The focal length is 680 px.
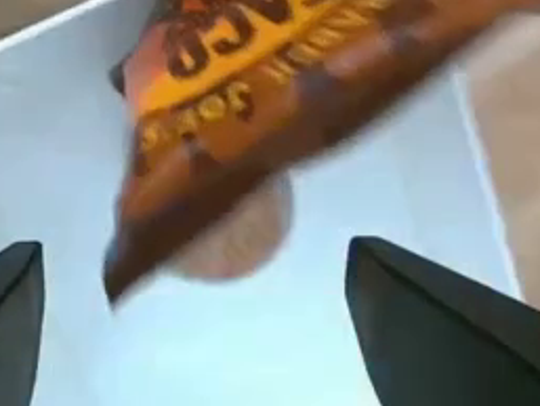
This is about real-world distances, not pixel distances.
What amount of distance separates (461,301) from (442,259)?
0.160 m

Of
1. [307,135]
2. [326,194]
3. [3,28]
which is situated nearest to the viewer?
[307,135]

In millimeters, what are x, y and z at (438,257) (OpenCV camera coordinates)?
(54, 17, 244)

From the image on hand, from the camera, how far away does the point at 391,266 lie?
99 millimetres

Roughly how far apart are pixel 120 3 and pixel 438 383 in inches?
5.61

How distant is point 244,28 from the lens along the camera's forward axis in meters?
0.121

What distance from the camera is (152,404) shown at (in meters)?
0.250

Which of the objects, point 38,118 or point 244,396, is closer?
point 38,118

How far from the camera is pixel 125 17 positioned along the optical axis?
19.2cm

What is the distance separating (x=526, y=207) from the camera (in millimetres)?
249

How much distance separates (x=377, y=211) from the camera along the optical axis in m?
0.236

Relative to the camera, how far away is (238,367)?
252mm

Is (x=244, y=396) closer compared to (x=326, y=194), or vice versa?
(x=326, y=194)

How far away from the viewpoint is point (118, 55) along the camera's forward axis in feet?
0.645

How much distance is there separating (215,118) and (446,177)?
0.466ft

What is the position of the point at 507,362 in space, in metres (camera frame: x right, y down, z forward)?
(0.023, 0.016, 0.076)

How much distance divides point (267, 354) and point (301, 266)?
3.7 centimetres
